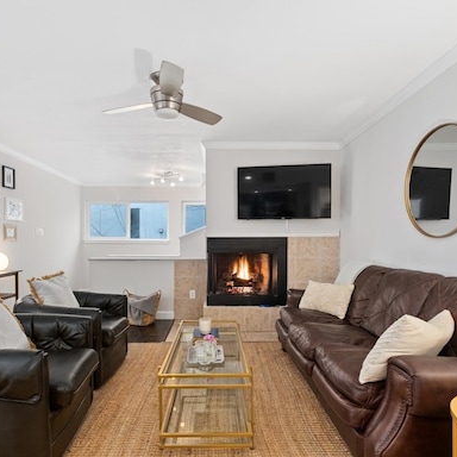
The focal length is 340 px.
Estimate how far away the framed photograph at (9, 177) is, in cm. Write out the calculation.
Edge pixels: (8, 166), (8, 188)
Physical size ≈ 30.2 cm
Size in pixels = 188 − 166 = 22 px
Distance = focal length × physical size ÷ size in pixels = 340 × 30.2 ÷ 22 = 466.7 cm
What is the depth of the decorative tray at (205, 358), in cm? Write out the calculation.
Edge pixels: (187, 356), (224, 355)
Physical size ≈ 25.3 cm
Size in pixels = √((224 − 187)² + (356 − 355)²) = 37 px
Distance = focal length × physical size ÷ size in pixels = 340 × 25.3 ÷ 37 = 232.5 cm
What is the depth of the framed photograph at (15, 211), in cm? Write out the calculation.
Edge pixels: (14, 198), (14, 221)
Physical size ≈ 31.5 cm
Size in pixels = 221 − 198 = 23 px
Distance = focal length × physical size ÷ size in pixels = 340 × 31.5 ÷ 23 = 465.7 cm
